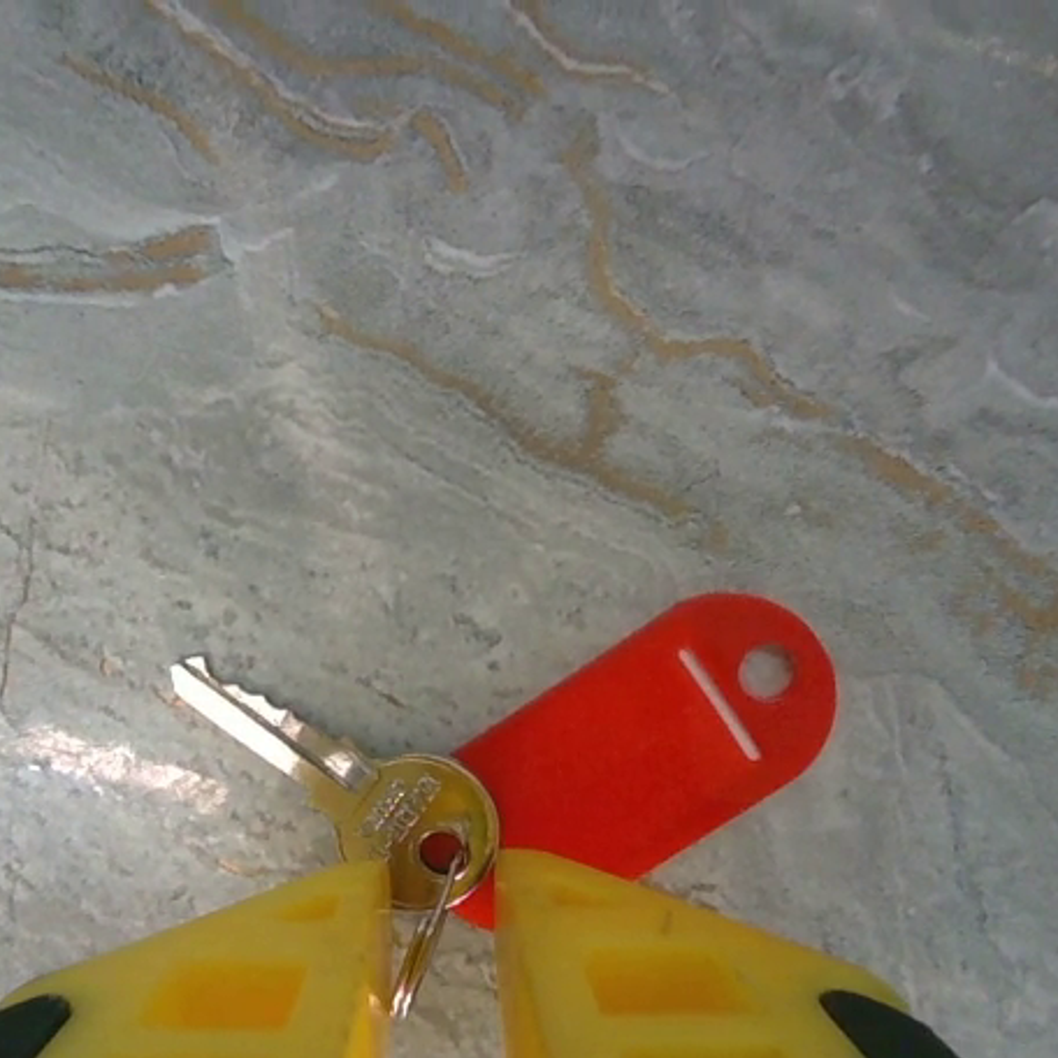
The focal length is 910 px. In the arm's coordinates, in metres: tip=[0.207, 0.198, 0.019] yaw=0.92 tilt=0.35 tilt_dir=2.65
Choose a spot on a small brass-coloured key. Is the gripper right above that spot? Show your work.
Small brass-coloured key: pixel (386, 799)
Spot straight below the gripper: (447, 877)
Error right in the image ≈ -0.007 m
Error up in the image ≈ 0.009 m
Image right, in the arm's axes = (cos(yaw), sin(yaw)) = (cos(0.92), sin(0.92)) = (0.606, 0.796)
Image up, in the arm's axes = (-sin(yaw), cos(yaw)) = (-0.796, 0.606)
Move = error right × image right + error up × image up = -0.007 × (0.606, 0.796) + 0.009 × (-0.796, 0.606) = (-0.011, 0.000) m
Target = tip + move = (0.207, 0.198) + (-0.011, 0.000) = (0.196, 0.198) m
Length of the move = √((-0.011)² + 0.000²) = 0.011 m
Lined up (within 0.02 m)? 0.011 < 0.02, so yes
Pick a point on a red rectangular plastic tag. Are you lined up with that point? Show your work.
Red rectangular plastic tag: pixel (650, 738)
Spot straight below the gripper: (447, 877)
Error right in the image ≈ 0.022 m
Error up in the image ≈ 0.016 m
Image right, in the arm's axes = (cos(yaw), sin(yaw)) = (cos(0.92), sin(0.92)) = (0.606, 0.796)
Image up, in the arm's axes = (-sin(yaw), cos(yaw)) = (-0.796, 0.606)
Move = error right × image right + error up × image up = 0.022 × (0.606, 0.796) + 0.016 × (-0.796, 0.606) = (0.001, 0.027) m
Target = tip + move = (0.207, 0.198) + (0.001, 0.027) = (0.208, 0.225) m
Length of the move = √(0.001² + 0.027²) = 0.027 m
Lined up (within 0.02 m)? 0.027 ≥ 0.02, so no
